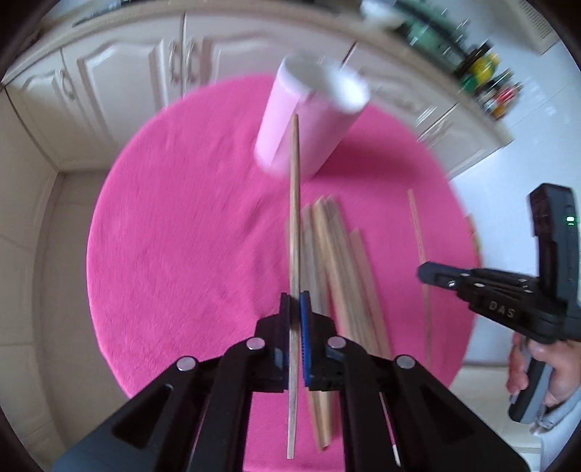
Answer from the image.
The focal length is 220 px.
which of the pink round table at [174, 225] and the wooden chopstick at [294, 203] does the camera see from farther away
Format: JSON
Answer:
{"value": "pink round table"}
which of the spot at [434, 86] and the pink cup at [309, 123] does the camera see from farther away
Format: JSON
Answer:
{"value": "spot at [434, 86]"}
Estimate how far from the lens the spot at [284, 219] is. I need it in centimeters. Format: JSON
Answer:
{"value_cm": 22.4}
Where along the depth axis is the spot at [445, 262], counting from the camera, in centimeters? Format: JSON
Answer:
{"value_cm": 28.7}
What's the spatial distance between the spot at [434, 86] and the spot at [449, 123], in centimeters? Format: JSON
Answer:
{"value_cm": 21.7}
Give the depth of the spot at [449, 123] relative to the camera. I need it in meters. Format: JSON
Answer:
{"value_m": 0.604}
